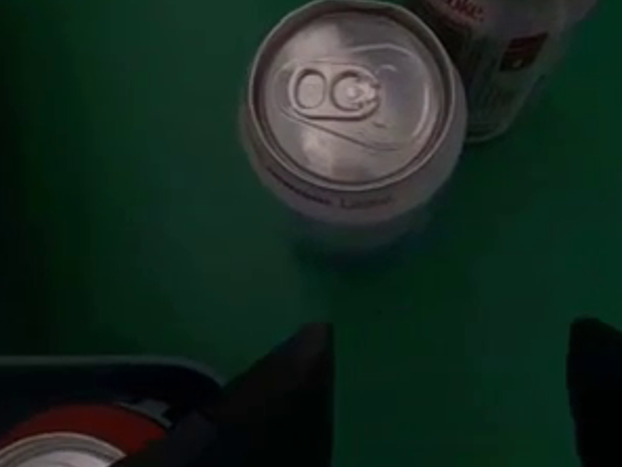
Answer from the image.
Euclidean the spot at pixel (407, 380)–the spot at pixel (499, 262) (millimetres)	67
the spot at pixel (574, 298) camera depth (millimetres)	295
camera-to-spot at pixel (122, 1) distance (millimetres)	331
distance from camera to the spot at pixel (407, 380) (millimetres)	293
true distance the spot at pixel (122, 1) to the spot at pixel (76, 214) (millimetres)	105
